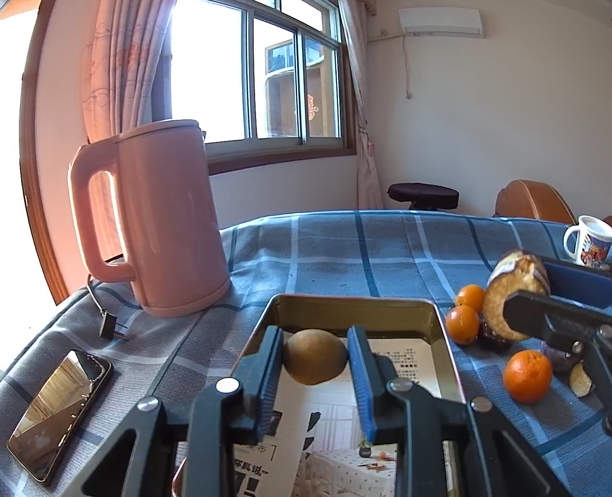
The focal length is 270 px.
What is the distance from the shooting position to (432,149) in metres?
2.199

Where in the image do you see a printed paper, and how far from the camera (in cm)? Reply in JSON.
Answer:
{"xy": [345, 449], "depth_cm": 14.0}

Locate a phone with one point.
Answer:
(60, 411)

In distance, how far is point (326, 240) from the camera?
0.413 m

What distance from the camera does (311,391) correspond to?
0.626 ft

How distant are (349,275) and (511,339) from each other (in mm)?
277

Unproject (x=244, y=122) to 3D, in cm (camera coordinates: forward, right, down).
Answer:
(135.9, -34.2, -70.2)

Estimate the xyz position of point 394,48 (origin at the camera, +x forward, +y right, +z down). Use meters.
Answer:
(1.998, 0.831, -1.978)

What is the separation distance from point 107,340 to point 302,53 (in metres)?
2.016

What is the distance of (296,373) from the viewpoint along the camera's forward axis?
104mm

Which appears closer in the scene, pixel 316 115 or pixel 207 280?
pixel 207 280

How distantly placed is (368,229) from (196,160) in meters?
0.277

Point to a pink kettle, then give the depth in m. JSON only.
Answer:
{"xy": [155, 220], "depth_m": 0.268}

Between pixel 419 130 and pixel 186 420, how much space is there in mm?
2670

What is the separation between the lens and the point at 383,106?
7.505 feet

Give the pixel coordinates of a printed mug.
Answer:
(589, 239)

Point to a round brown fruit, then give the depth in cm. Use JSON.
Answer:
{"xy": [316, 356], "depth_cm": 10.3}

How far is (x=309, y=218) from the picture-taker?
0.445m

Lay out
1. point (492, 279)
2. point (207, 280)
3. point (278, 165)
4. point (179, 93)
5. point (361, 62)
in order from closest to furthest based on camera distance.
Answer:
point (492, 279), point (207, 280), point (179, 93), point (278, 165), point (361, 62)

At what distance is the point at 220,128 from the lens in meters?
1.250

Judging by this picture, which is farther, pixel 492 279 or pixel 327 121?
pixel 327 121

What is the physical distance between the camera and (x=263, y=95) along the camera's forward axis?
1.453 m

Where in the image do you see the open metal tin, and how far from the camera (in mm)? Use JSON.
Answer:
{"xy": [438, 317], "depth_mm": 197}
